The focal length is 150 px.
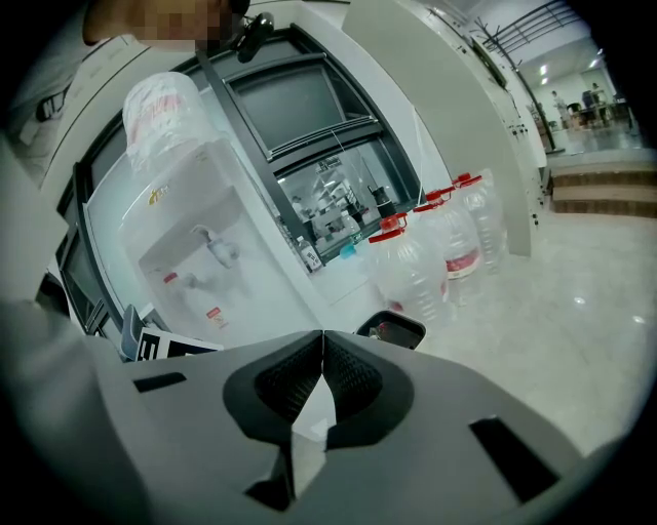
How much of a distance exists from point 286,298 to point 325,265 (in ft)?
2.058

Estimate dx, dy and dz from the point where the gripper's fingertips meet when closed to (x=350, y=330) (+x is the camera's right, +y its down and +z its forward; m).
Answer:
(0.103, 0.238, 0.488)

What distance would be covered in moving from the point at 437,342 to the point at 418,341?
16.2 centimetres

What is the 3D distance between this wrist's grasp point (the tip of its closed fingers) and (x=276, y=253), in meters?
0.165

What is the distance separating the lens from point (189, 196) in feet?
0.627

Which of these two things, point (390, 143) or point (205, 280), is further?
point (390, 143)

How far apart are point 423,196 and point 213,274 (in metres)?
1.286

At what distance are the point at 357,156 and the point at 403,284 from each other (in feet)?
4.222

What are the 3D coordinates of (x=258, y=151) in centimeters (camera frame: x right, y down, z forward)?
(-38.6, -61.1, 72.5)

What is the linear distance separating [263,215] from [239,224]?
5.6cm

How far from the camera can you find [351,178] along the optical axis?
1212mm

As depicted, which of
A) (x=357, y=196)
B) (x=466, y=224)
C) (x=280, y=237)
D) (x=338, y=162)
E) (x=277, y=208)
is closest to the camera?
(x=280, y=237)

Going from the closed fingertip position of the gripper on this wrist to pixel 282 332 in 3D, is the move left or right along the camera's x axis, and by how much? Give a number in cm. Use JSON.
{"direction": "left", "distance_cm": 8.2}

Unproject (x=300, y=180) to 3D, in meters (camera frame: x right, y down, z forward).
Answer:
(-0.186, -0.550, 1.004)

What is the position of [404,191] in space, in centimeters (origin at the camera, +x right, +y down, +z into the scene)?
(63.0, -55.3, 111.5)

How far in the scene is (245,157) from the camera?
0.757m

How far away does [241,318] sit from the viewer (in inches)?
10.59

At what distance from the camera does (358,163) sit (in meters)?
1.287

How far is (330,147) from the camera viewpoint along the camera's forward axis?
853 mm

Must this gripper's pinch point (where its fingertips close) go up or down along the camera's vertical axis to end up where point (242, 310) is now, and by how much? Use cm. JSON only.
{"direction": "down", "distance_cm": 4.4}

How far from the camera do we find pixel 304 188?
1.031 meters

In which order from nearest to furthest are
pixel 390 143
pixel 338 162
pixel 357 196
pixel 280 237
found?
1. pixel 280 237
2. pixel 390 143
3. pixel 338 162
4. pixel 357 196

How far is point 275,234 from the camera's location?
0.779 ft

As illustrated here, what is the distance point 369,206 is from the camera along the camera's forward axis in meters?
1.301

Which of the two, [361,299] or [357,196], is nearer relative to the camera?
[361,299]

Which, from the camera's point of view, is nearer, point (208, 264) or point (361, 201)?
point (208, 264)

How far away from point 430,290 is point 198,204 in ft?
2.138
